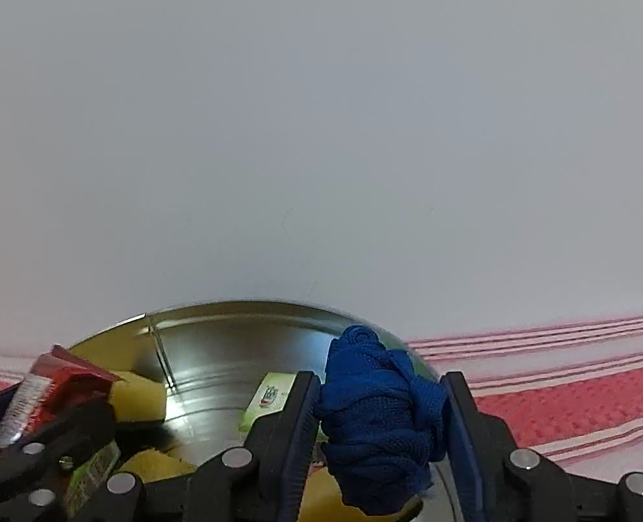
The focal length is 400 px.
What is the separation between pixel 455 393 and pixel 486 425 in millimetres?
16

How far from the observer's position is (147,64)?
30.8cm

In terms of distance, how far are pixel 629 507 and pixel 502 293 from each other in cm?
35.4

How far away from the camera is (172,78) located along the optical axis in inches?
12.36

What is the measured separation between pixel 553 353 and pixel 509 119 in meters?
0.241

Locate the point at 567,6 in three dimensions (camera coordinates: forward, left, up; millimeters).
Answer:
(264, -220, 252)

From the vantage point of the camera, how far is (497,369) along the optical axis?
0.346 meters

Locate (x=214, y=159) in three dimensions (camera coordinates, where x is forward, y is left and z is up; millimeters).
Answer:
(343, 98, 92)

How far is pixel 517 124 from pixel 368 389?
0.308 m

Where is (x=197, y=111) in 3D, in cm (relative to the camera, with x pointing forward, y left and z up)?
(32.6, 11.4, 13.4)

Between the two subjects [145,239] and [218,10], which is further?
[145,239]

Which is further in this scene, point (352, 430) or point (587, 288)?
point (587, 288)

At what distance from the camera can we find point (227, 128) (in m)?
0.331

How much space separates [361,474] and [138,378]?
19.7 centimetres

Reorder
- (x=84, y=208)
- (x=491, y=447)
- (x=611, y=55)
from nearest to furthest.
(x=491, y=447) → (x=611, y=55) → (x=84, y=208)

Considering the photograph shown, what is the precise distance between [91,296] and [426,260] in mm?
380

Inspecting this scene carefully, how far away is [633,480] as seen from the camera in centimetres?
5.4

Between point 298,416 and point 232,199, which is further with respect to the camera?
point 232,199

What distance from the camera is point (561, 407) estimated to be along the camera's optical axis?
0.279m

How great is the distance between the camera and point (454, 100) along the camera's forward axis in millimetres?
310

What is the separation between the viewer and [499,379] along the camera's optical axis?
1.087 feet

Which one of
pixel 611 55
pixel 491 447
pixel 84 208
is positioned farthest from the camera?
pixel 84 208

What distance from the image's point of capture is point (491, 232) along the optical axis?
35.2 centimetres
